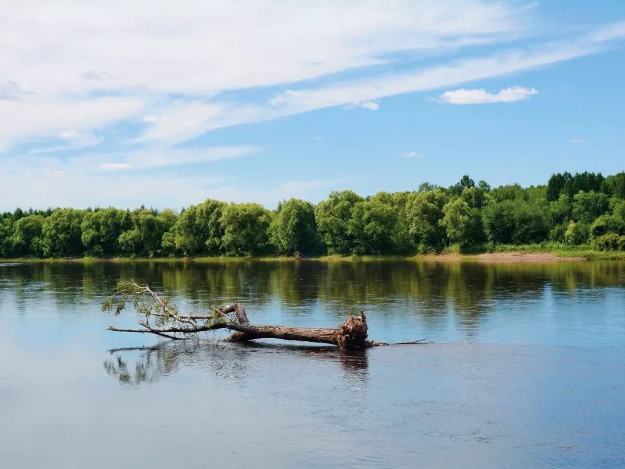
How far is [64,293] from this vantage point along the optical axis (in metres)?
59.7

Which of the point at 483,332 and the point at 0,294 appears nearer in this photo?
the point at 483,332

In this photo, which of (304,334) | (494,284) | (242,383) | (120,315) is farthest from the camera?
(494,284)

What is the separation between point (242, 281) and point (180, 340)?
38.1 meters

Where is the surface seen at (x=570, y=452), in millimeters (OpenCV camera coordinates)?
(6418, 5412, 15873)

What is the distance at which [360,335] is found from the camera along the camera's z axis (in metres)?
28.4

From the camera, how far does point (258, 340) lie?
32.2 meters

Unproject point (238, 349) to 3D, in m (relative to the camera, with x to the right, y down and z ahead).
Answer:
(-3.46, 5.37, 30.00)

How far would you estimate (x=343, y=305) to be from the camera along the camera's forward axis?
146ft

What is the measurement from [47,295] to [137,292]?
26792 millimetres

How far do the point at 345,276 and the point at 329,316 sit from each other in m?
36.8

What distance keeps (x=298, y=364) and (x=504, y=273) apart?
172ft

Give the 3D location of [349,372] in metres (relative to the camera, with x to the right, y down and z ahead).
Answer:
(1.43, 5.29, 24.71)

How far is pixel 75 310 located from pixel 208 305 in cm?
956

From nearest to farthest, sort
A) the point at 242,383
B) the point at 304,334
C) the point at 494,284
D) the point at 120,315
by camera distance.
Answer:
the point at 242,383
the point at 304,334
the point at 120,315
the point at 494,284

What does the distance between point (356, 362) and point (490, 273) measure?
51882 millimetres

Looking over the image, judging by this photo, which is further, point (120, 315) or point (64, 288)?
point (64, 288)

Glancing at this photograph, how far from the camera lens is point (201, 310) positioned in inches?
1674

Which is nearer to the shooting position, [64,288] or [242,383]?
[242,383]

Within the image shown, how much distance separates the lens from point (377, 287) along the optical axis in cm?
5834

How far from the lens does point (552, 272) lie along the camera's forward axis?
74.1 m

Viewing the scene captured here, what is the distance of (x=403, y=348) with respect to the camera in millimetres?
28557

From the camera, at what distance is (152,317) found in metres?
41.3
